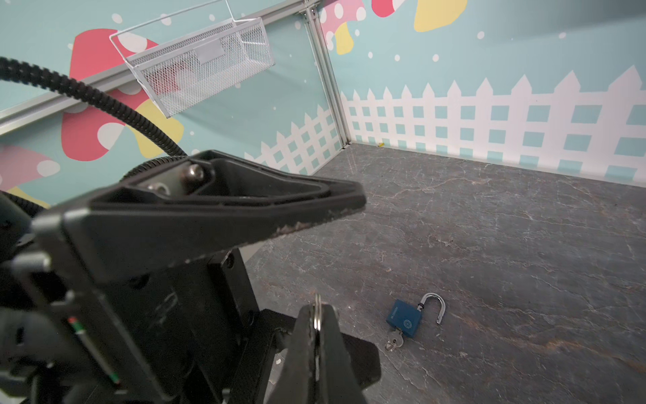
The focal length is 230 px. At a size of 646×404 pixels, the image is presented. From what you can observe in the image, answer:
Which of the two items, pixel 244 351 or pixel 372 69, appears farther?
pixel 372 69

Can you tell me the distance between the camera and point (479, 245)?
37.0 centimetres

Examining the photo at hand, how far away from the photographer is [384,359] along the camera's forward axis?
0.301 meters

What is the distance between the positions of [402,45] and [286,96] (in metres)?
0.346

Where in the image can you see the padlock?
[407,320]

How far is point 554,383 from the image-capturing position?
0.234 meters

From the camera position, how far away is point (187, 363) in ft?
0.283

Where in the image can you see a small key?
(394,342)

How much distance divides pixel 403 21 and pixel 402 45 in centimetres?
4.6

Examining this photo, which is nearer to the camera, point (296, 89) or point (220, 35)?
point (220, 35)

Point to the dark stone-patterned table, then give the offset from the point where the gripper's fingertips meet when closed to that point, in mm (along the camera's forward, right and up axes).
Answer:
(490,228), offset (291, 297, -5)

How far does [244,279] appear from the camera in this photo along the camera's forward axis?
0.444 feet

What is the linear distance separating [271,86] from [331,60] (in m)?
0.226

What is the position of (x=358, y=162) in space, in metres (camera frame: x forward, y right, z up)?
(0.694, 0.124, 0.088)

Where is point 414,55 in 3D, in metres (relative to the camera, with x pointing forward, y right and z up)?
(0.538, 0.231, 0.307)

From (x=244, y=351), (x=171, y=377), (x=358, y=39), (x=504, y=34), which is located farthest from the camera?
(x=358, y=39)

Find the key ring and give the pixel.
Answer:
(317, 318)

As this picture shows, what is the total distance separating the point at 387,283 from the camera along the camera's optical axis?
376 millimetres

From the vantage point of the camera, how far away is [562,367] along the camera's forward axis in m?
0.241

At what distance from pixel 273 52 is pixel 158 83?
350 millimetres

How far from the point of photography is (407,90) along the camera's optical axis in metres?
0.597
